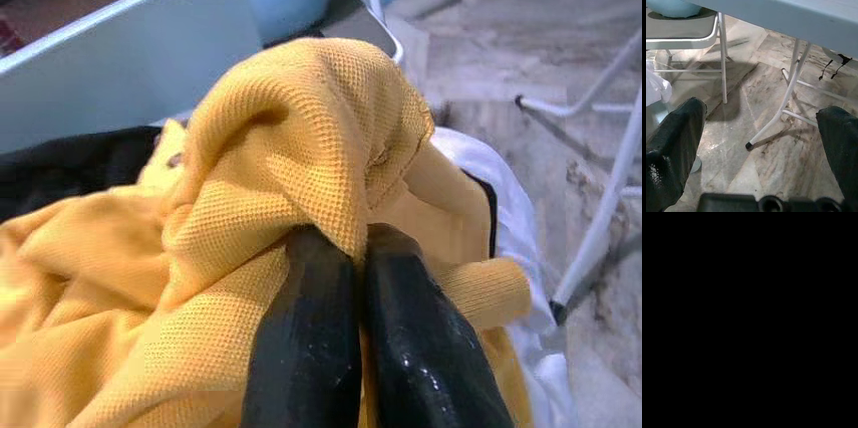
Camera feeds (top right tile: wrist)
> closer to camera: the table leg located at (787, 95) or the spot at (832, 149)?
spot at (832, 149)
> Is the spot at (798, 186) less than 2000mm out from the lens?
yes
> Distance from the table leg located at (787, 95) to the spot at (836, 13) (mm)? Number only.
605
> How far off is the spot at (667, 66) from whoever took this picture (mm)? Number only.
1145
